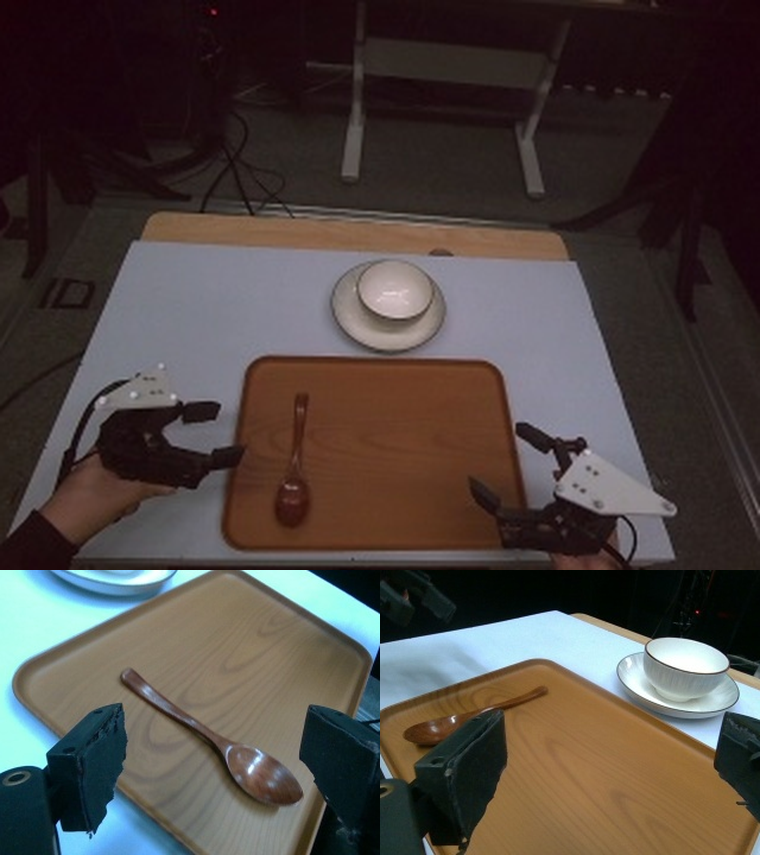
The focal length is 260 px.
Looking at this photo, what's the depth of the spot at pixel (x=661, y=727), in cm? From the lens, the spot at pixel (x=661, y=727) is about 32.0 cm away.
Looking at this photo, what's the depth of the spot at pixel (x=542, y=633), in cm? From the lens, the spot at pixel (x=542, y=633) is about 58.2 cm away.
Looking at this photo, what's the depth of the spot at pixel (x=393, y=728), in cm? From the lens, the spot at pixel (x=393, y=728) is about 31.2 cm away.
